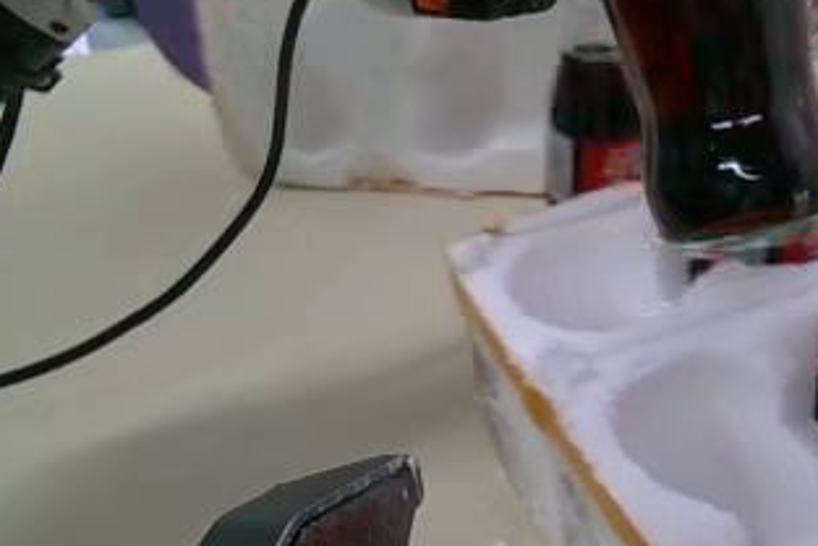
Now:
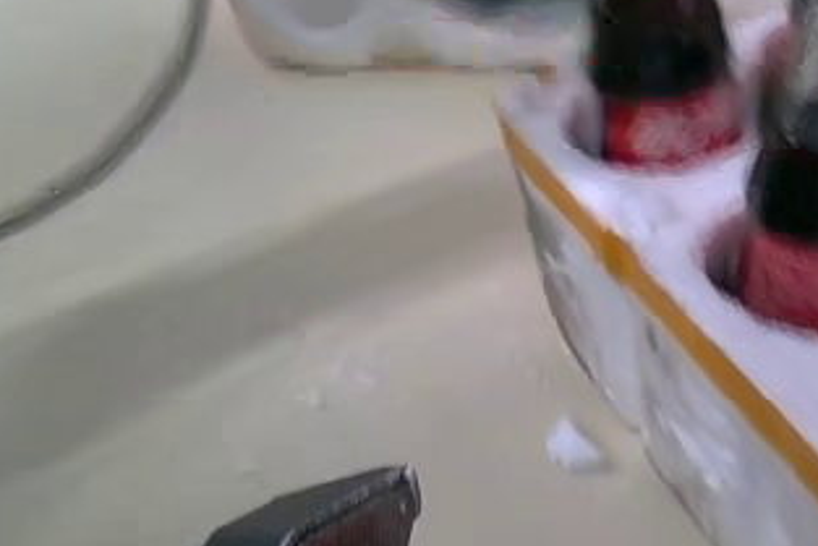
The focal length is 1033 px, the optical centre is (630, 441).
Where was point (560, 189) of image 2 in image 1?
[495, 341]
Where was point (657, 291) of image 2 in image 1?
[570, 446]
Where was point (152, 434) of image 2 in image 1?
[112, 537]
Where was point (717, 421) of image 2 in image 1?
out of view
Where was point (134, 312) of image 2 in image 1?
[106, 415]
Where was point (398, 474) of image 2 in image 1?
on the gripper
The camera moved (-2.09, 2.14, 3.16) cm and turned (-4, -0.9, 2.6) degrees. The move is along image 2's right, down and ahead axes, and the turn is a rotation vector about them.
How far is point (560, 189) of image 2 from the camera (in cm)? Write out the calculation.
Match in image 1: (495, 341)
Lens distortion: small
With the camera's turn undone = (495, 341) rotated by (4, 0.9, -2.6) degrees = (504, 274)
Shift in y = 274 - 189 = 85 px
Pixels from centre = 274 - 441 = -167 px
Depth = (focal length * move down - pixels from centre * move ahead) / shift = (1033 * 2.14 - (-167) * 3.16) / 85 = (2210.62 - (-527.72)) / 85 = 2738.34 / 85 = 32.2 cm
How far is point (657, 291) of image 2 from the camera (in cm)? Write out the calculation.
Match in image 1: (570, 446)
Lens distortion: small
With the camera's turn undone = (570, 446) rotated by (4, 0.9, -2.6) degrees = (585, 376)
Shift in y = 376 - 291 = 85 px
Pixels from centre = 376 - 441 = -65 px
Depth = (focal length * move down - pixels from centre * move ahead) / shift = (1033 * 2.14 - (-65) * 3.16) / 85 = (2210.62 - (-205.4)) / 85 = 2416.02 / 85 = 28.4 cm
